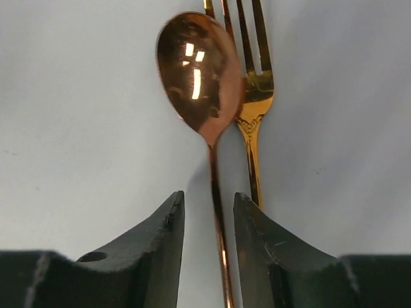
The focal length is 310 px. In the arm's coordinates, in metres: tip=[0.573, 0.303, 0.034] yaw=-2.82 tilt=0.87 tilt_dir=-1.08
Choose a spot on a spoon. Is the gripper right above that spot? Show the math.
Spoon: pixel (198, 68)
Spot straight below the gripper: (212, 194)
Offset right in the image: about -0.001 m
Offset up in the image: about 0.057 m
Image right, in the arm's axes = (cos(yaw), sin(yaw)) = (cos(-2.82), sin(-2.82)) = (-0.949, -0.316)
Image up, in the arm's axes = (-sin(yaw), cos(yaw)) = (0.316, -0.949)
Move = offset right * image right + offset up * image up = -0.001 * (-0.949, -0.316) + 0.057 * (0.316, -0.949) = (0.019, -0.054) m
Goal = tip + move = (0.573, 0.303) + (0.019, -0.054) = (0.592, 0.249) m
Length of the move = sqrt(0.019^2 + (-0.054)^2) = 0.057 m
Lined up (within 0.02 m)? 0.057 >= 0.02, so no
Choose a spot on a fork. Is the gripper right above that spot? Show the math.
Fork: pixel (254, 96)
Spot straight below the gripper: (212, 194)
Offset right in the image: about 0.022 m
Offset up in the image: about 0.047 m
Image right, in the arm's axes = (cos(yaw), sin(yaw)) = (cos(-2.82), sin(-2.82)) = (-0.949, -0.316)
Image up, in the arm's axes = (-sin(yaw), cos(yaw)) = (0.316, -0.949)
Move = offset right * image right + offset up * image up = 0.022 * (-0.949, -0.316) + 0.047 * (0.316, -0.949) = (-0.006, -0.052) m
Goal = tip + move = (0.573, 0.303) + (-0.006, -0.052) = (0.567, 0.251) m
Length of the move = sqrt((-0.006)^2 + (-0.052)^2) = 0.052 m
Lined up (within 0.02 m)? 0.052 >= 0.02, so no
